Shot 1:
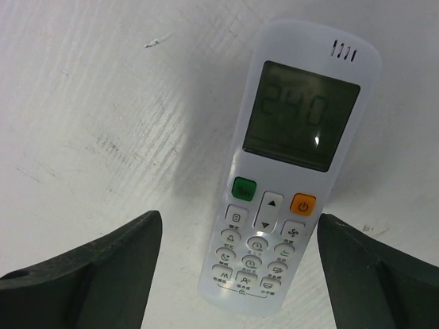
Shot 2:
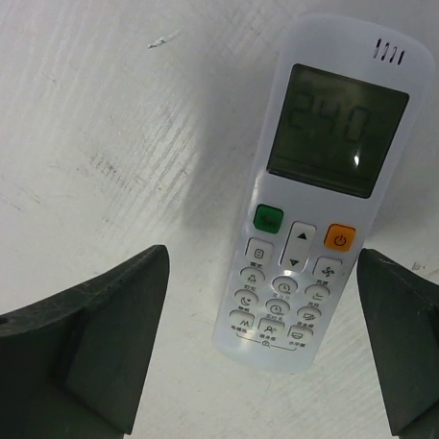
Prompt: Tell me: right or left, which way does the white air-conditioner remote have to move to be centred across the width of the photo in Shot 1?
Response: left

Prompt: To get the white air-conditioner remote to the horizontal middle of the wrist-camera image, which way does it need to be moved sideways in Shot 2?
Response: left

